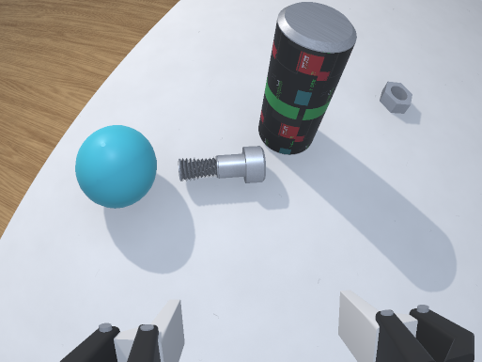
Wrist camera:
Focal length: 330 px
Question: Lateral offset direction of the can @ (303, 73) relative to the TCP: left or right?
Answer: Right

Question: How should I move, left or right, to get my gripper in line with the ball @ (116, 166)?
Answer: Left

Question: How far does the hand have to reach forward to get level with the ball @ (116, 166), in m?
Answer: 0.085 m

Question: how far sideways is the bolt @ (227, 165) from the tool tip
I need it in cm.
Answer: Left by 1.7 cm

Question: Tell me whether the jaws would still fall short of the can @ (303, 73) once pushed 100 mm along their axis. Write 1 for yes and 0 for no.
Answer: 0

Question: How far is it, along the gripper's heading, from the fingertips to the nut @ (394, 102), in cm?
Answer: 18.2 cm

